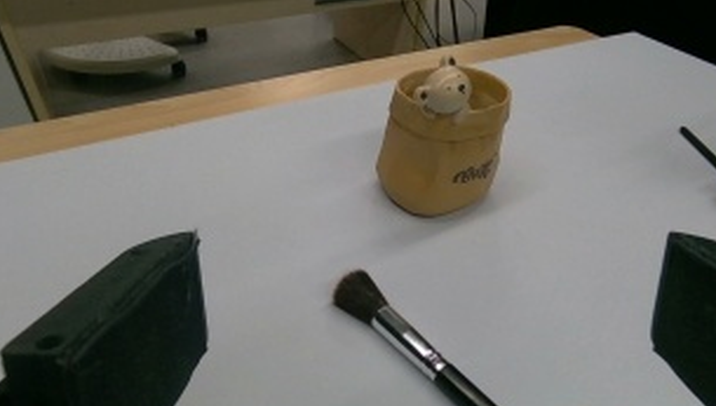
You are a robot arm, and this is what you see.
Has pixel 285,62 got more than 400 cm of space between it and the camera? True or false? -> False
Check if pixel 649,151 is closer to camera than pixel 210,285. True or false? -> False
Which one is less deep in the scene, pixel 496,376 or pixel 144,165? -> Pixel 496,376
